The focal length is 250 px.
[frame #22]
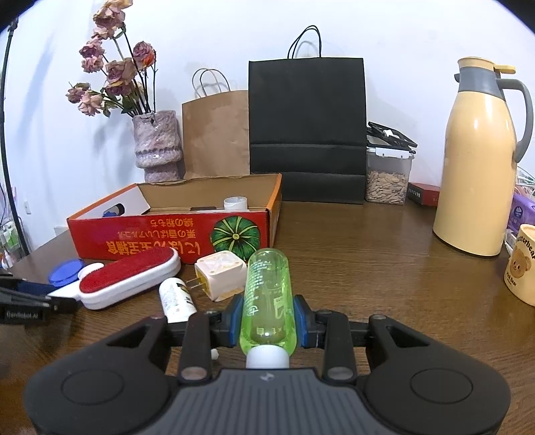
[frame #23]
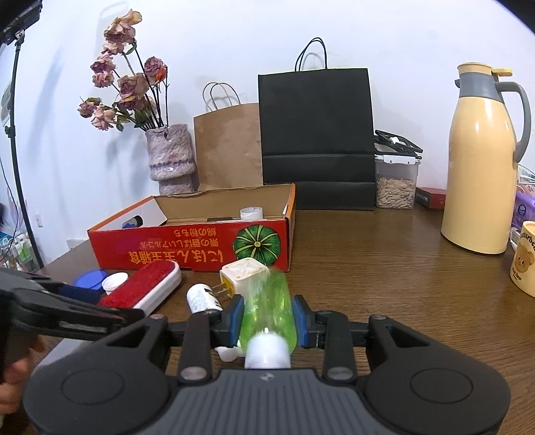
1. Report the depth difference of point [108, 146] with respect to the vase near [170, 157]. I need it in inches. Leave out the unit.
6.6
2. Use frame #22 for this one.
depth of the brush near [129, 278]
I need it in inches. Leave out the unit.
9.1
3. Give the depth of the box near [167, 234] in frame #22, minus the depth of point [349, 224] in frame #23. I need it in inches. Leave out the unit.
-6.4
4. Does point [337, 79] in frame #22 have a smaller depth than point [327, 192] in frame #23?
Yes.
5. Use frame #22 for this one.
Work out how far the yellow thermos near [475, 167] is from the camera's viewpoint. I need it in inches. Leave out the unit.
9.9
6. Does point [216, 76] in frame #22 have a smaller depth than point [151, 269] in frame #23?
No.
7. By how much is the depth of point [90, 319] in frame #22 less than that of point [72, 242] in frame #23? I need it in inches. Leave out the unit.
33.3
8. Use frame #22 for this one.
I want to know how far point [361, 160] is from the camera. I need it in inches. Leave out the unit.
18.8
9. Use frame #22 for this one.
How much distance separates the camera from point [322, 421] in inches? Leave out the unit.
1.6
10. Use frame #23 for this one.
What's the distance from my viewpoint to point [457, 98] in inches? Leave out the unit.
17.5
